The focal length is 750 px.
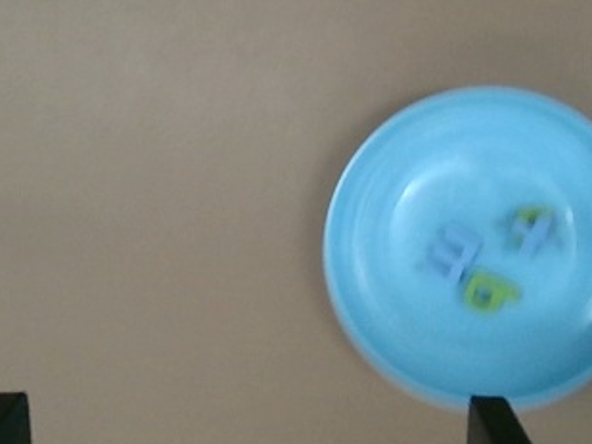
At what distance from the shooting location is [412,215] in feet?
1.60

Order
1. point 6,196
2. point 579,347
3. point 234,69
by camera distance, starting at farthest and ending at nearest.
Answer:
1. point 6,196
2. point 234,69
3. point 579,347

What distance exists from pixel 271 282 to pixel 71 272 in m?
0.14

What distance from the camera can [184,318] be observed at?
0.52m

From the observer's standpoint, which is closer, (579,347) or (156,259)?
(579,347)

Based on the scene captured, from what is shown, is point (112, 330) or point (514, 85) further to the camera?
point (112, 330)

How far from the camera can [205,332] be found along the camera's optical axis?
52.2 centimetres

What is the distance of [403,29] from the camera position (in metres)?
0.48

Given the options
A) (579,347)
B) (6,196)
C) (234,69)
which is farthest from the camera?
(6,196)

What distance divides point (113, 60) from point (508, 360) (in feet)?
1.09

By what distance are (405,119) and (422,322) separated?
133mm

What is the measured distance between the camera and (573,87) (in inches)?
18.44

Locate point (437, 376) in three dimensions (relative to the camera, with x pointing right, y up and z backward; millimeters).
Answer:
(91, -98, -486)

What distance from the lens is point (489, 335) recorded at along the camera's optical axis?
486 mm

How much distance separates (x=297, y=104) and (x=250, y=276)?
12.2cm

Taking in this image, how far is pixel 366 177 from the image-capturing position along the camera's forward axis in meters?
0.48

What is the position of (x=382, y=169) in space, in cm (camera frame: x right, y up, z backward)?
(5.6, 3.4, -48.0)

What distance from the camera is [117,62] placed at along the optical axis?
0.51m

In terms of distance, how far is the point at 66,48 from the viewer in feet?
1.70

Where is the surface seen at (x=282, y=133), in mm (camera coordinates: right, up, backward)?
(-9, 61, -500)

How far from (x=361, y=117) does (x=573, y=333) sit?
19.2cm

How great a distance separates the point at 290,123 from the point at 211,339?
0.521 ft

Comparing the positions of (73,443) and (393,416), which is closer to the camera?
(393,416)
